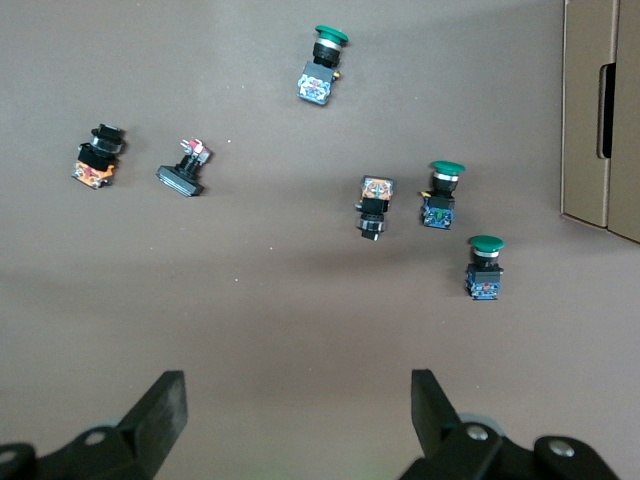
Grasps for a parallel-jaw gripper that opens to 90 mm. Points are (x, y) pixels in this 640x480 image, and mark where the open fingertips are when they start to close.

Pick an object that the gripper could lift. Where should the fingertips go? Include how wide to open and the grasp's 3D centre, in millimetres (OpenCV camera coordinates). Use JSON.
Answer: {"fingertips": [[80, 142], [124, 166]], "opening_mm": 60, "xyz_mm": [-275, -109, 480]}

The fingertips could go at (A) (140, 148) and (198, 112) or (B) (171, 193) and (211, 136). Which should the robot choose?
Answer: B

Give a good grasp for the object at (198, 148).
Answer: [[162, 153], [213, 192]]

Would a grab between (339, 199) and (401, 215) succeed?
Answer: Yes

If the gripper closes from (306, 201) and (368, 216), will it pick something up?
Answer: No

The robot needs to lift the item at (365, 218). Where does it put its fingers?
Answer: [[348, 204], [393, 211]]

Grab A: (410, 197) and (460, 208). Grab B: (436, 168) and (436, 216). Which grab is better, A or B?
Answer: A

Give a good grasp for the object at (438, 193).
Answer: [[412, 190], [460, 195]]

